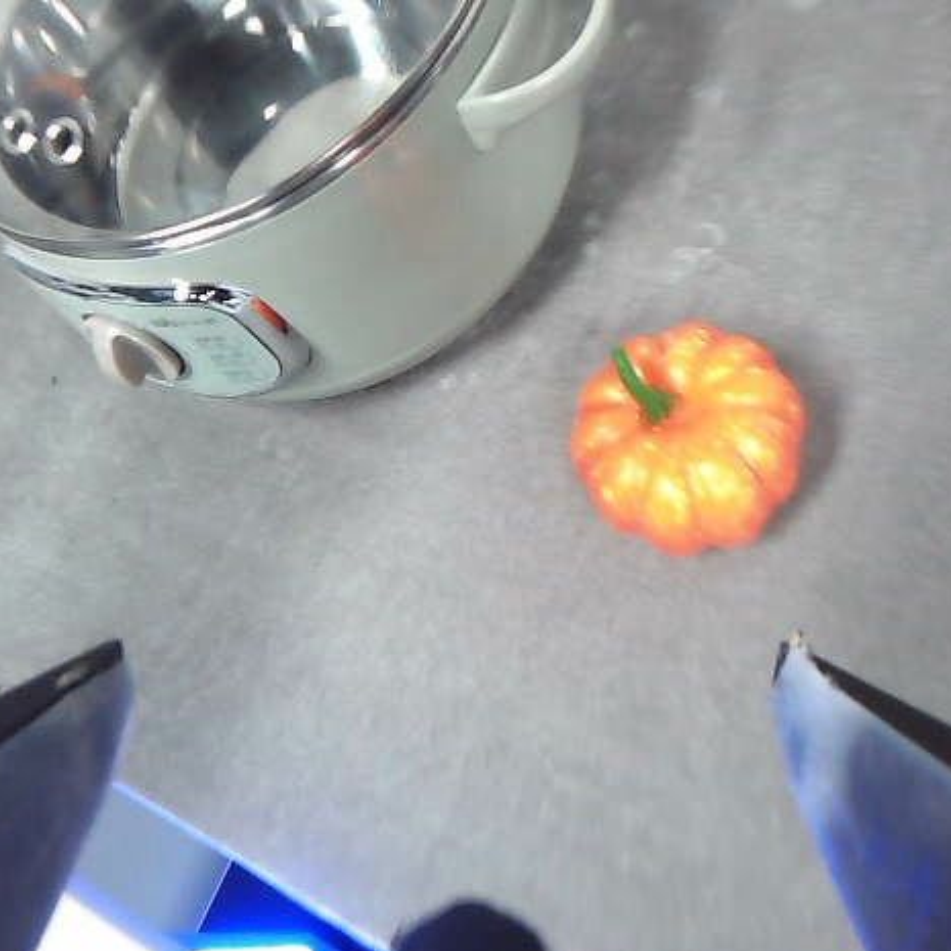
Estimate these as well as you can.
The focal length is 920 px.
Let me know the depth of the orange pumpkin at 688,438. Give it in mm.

approx. 314 mm

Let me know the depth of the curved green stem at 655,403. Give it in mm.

approx. 315 mm

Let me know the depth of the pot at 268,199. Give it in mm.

approx. 289 mm

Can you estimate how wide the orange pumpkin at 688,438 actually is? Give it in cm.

approx. 7.8 cm

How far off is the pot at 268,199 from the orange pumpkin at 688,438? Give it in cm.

approx. 15.8 cm

